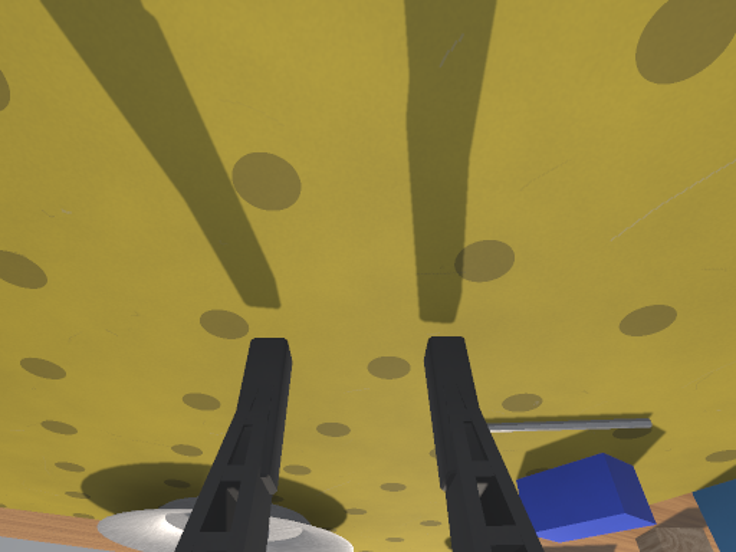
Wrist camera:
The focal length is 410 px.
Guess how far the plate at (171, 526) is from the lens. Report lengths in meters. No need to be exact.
Roughly 0.27 m from the viewpoint.

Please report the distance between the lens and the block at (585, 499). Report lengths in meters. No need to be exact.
The block at (585, 499) sits about 0.17 m away.

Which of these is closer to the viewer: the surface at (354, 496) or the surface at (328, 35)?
The surface at (328, 35), by the look of it.

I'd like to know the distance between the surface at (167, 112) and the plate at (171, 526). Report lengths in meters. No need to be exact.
They're about 0.29 m apart.

